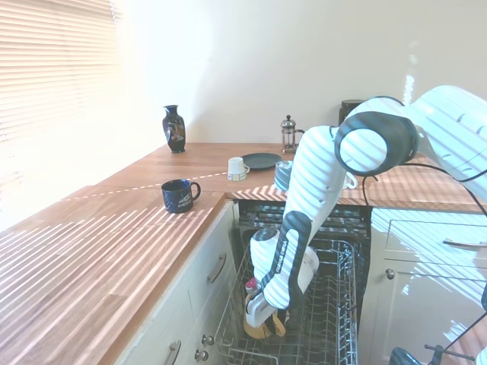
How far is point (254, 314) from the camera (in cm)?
79.9
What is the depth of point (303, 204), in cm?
63.3
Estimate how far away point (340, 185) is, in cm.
62.7
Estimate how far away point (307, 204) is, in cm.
62.9
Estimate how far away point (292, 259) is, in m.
0.65
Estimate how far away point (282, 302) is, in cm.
69.3
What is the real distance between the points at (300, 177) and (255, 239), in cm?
23.0
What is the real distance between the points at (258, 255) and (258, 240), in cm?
3.8
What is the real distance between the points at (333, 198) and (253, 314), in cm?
39.3
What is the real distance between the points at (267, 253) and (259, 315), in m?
0.19
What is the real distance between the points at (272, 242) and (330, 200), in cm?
20.5
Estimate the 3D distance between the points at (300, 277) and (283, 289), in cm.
5.1
